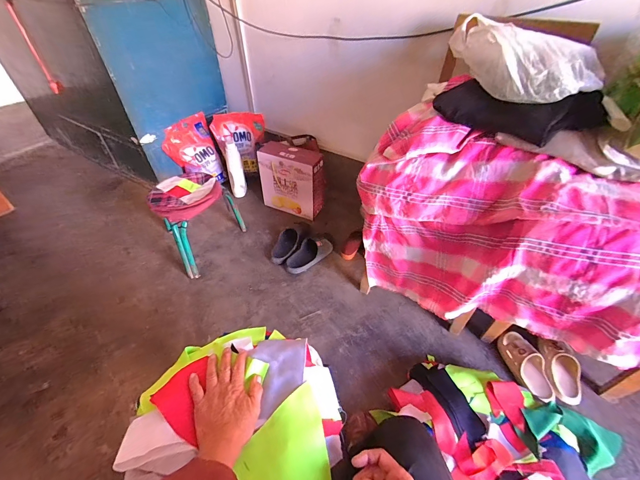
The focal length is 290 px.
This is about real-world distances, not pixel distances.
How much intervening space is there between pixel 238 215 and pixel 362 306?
682 mm

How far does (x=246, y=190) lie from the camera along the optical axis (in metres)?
1.593

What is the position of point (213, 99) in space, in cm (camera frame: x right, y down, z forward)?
(-57.2, -75.4, 157.6)

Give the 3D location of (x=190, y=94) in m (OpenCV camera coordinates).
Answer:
(-0.652, -0.731, 1.475)

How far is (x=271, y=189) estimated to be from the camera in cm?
144.1

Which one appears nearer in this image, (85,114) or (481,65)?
(481,65)

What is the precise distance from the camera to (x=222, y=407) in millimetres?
441

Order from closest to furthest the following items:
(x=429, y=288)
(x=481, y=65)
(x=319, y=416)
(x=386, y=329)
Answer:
1. (x=319, y=416)
2. (x=481, y=65)
3. (x=429, y=288)
4. (x=386, y=329)

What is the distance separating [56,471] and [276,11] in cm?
172.7

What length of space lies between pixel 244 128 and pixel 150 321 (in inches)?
39.52

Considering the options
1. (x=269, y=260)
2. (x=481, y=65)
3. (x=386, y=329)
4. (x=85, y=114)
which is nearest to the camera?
(x=481, y=65)

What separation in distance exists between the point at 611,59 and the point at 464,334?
85.7 cm

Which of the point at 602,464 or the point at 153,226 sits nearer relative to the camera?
the point at 602,464

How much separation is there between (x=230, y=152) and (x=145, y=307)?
0.813 metres

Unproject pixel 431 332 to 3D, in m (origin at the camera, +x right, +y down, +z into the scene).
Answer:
(0.394, 0.327, 1.032)

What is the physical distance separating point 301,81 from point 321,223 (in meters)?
0.700

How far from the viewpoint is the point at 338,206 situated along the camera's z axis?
1425 mm

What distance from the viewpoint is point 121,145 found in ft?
5.124

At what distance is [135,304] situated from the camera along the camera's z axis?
111.3 cm

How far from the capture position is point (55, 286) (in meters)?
1.172

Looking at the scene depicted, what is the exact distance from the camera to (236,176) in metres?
1.516

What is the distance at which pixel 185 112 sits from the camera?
1.491 metres

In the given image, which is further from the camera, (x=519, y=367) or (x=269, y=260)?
(x=269, y=260)
